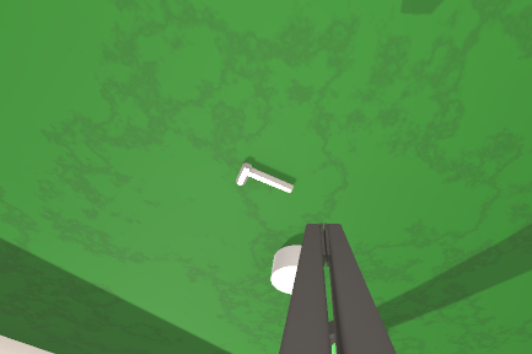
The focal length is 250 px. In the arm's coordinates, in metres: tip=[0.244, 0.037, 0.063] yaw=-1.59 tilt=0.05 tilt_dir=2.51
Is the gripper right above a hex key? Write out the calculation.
Hex key: at (262, 176)
Going straight down, the gripper lands at: (319, 142)
Offset right in the picture ≈ -0.045 m
Offset up in the picture ≈ -0.028 m
Picture right, in the arm's axes = (cos(yaw), sin(yaw)) = (cos(-1.59), sin(-1.59)) = (-0.019, -1.000)
Picture up, in the arm's axes = (-sin(yaw), cos(yaw)) = (1.000, -0.019)
Move = offset right · picture right + offset up · picture up = -0.045 · (-0.019, -1.000) + (-0.028) · (1.000, -0.019) = (-0.027, 0.046) m
Goal = tip + move = (0.244, 0.037) + (-0.027, 0.046) = (0.217, 0.083) m
Length of the move = √((-0.027)² + 0.046²) = 0.053 m
Lined up (within 0.02 m)? 0.053 ≥ 0.02, so no
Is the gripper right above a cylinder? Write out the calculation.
Cylinder: at (285, 268)
Going straight down, the gripper lands at: (319, 142)
Offset right in the picture ≈ -0.029 m
Offset up in the picture ≈ -0.126 m
Picture right, in the arm's axes = (cos(yaw), sin(yaw)) = (cos(-1.59), sin(-1.59)) = (-0.019, -1.000)
Picture up, in the arm's axes = (-sin(yaw), cos(yaw)) = (1.000, -0.019)
Move = offset right · picture right + offset up · picture up = -0.029 · (-0.019, -1.000) + (-0.126) · (1.000, -0.019) = (-0.125, 0.031) m
Goal = tip + move = (0.244, 0.037) + (-0.125, 0.031) = (0.119, 0.068) m
Length of the move = √((-0.125)² + 0.031²) = 0.129 m
Lined up (within 0.02 m)? 0.129 ≥ 0.02, so no
